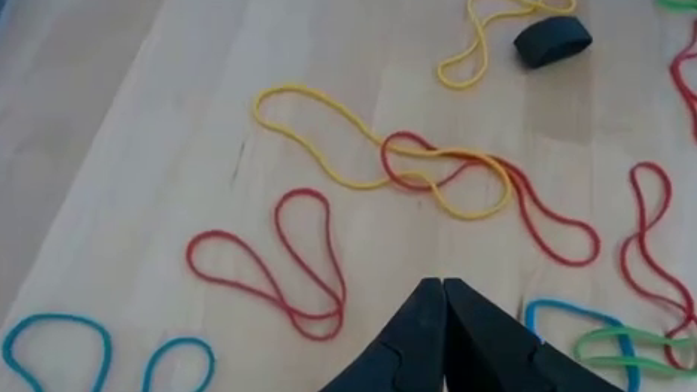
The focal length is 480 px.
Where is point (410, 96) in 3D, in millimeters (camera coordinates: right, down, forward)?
(39, -61, 298)

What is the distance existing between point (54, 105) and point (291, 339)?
177 millimetres

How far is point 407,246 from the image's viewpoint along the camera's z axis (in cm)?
25.6

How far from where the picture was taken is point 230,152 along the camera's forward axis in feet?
0.877

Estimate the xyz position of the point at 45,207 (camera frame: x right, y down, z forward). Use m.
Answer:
(-0.146, 0.006, 0.243)

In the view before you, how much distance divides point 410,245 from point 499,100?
11.9cm

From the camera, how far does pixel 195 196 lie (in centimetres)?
25.4

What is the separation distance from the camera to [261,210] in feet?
0.836

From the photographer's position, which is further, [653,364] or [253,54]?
[253,54]

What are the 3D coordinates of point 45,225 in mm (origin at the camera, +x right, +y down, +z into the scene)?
(-144, 15, 239)

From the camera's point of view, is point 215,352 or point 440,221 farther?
point 440,221

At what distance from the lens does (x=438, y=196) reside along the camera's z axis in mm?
270

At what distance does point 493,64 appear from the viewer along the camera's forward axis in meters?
0.318

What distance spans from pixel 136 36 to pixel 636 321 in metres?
0.327

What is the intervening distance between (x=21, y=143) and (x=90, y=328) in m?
0.105

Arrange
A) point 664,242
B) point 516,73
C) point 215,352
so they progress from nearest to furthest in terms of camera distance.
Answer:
point 215,352 < point 664,242 < point 516,73

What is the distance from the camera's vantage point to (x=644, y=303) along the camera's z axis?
0.257 meters

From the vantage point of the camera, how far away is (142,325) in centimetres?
22.4

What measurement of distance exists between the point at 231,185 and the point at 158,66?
8.7cm

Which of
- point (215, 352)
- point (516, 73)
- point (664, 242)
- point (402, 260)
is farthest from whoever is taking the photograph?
point (516, 73)

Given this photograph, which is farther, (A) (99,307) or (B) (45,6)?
(B) (45,6)

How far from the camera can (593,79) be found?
1.061 ft

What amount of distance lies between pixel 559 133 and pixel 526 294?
0.112m
